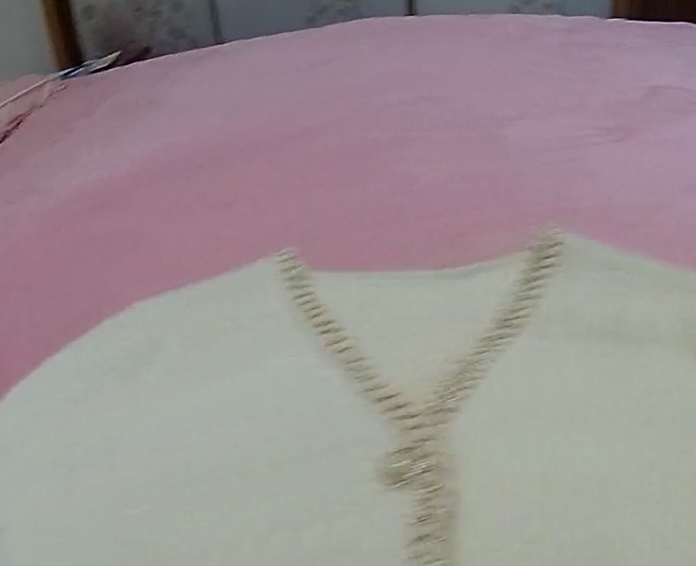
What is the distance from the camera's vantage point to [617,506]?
22.6 cm

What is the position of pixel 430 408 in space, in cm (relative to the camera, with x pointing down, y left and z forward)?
(6.5, -4.3, 29.3)

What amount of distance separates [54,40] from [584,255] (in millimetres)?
2342

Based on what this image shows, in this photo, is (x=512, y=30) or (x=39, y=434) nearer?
(x=39, y=434)

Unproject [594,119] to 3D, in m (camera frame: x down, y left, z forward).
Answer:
(-0.209, -0.278, 0.631)

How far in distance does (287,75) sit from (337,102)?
0.757 ft

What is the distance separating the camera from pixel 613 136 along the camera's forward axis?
58.1 cm

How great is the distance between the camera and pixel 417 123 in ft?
2.155

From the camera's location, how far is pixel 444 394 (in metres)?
0.301

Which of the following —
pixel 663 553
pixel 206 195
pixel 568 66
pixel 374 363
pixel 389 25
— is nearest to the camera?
pixel 663 553

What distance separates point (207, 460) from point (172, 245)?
0.269 metres

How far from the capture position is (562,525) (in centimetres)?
22.4

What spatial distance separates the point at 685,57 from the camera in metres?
0.894

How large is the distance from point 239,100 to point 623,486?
80.3 cm

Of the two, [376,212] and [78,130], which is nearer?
[376,212]

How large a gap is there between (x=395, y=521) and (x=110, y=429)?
18.3 centimetres

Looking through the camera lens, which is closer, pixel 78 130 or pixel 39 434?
pixel 39 434

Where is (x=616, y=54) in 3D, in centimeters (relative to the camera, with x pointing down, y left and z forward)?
(-43.6, -44.2, 90.5)

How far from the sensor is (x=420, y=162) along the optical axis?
1.850 ft

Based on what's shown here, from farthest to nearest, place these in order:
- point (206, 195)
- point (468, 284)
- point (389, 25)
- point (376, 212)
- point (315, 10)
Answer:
point (315, 10) → point (389, 25) → point (206, 195) → point (376, 212) → point (468, 284)

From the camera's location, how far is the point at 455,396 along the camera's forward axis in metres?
0.298

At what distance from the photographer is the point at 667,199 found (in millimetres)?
453

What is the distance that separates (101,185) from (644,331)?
2.103ft
